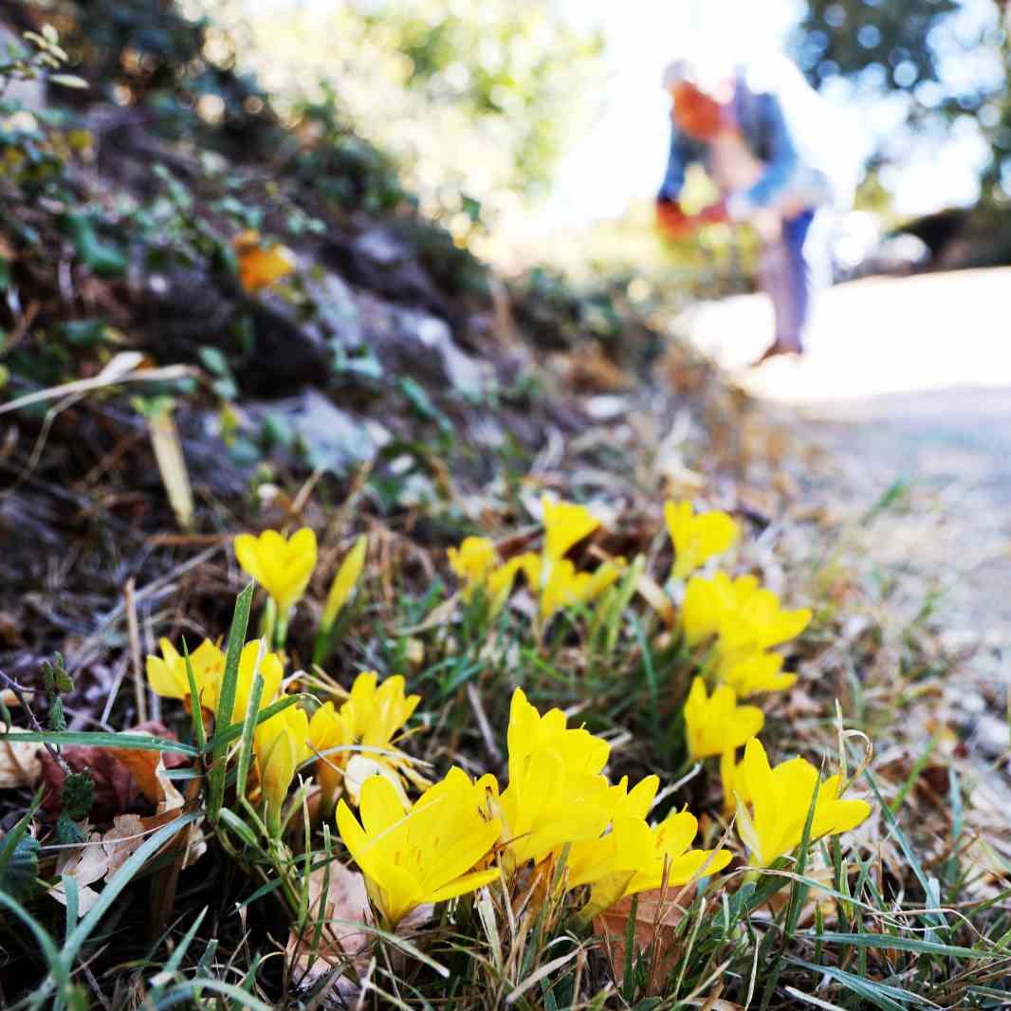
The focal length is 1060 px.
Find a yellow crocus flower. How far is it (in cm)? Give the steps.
Pixel: (551, 783)
Edge pixels: (548, 710), (554, 854)
Span in pixels = √((554 − 548)² + (854 − 710)²) = 144 px
Real span ≈ 4.2 cm
Depth = focal length × real span / span in pixels = 1060 × 4.2 / 144 = 30.9 cm
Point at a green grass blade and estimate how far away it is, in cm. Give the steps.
Pixel: (228, 695)
Edge pixels: (210, 817), (247, 583)
Span in pixels = √((247 − 210)² + (817 − 583)²) = 237 px
Real span ≈ 7.3 cm
Depth = focal length × real span / span in pixels = 1060 × 7.3 / 237 = 32.6 cm
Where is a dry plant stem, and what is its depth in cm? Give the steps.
Pixel: (136, 649)
Edge pixels: (128, 580), (143, 722)
Span in pixels = √((143 − 128)² + (722 − 580)²) = 143 px
Real span ≈ 6.2 cm
Depth = focal length × real span / span in pixels = 1060 × 6.2 / 143 = 46.0 cm
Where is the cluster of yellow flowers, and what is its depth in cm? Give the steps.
Pixel: (541, 747)
Edge pixels: (152, 687), (862, 801)
Span in pixels = √((862 − 152)² + (801 − 687)²) = 719 px
Real span ≈ 22.9 cm
Depth = focal length × real span / span in pixels = 1060 × 22.9 / 719 = 33.8 cm
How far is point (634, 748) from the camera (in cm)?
48.1
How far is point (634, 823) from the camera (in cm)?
30.7
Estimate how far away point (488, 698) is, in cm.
48.7
